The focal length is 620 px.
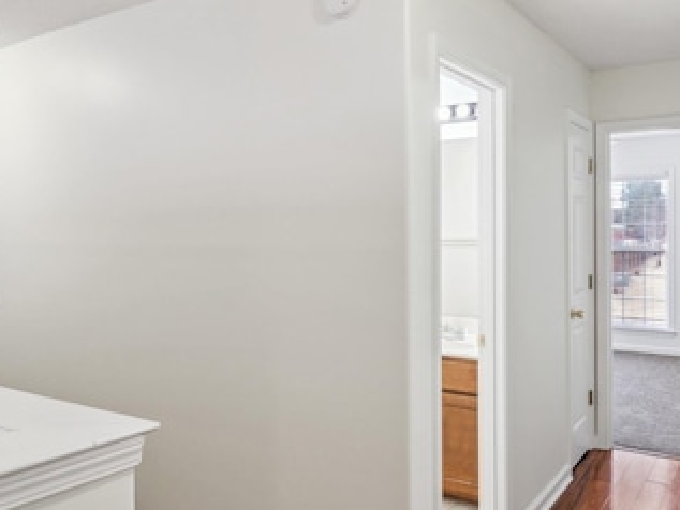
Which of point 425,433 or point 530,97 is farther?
point 530,97

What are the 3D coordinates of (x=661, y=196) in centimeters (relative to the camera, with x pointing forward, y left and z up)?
(645, -348, 64)

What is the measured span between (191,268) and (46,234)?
1.11m

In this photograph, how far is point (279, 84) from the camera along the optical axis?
2.28m

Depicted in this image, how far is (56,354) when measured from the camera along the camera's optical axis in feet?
10.5

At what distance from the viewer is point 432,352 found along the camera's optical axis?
6.93 ft

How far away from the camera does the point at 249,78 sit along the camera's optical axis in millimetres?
2367

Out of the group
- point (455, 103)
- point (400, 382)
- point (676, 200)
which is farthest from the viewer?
point (676, 200)

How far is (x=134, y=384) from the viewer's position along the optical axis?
285 centimetres

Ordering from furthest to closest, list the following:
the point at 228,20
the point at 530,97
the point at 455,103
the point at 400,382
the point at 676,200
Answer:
1. the point at 676,200
2. the point at 455,103
3. the point at 530,97
4. the point at 228,20
5. the point at 400,382

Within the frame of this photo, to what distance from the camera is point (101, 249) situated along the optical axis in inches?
117

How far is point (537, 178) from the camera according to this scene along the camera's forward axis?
9.85ft

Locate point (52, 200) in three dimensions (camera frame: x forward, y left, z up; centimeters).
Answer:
(322, 143, 28)

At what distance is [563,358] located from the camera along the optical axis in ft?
11.0

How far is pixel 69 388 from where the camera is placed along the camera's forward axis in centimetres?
314

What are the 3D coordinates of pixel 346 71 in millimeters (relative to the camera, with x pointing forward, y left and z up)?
(2087, -27, 624)

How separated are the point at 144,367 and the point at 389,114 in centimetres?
160

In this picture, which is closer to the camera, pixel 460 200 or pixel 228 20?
pixel 228 20

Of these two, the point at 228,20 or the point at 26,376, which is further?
the point at 26,376

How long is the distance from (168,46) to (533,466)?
2544mm

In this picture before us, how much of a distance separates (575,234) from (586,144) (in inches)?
23.7

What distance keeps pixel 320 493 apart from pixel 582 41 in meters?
2.60

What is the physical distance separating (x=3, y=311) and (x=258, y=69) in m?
2.15
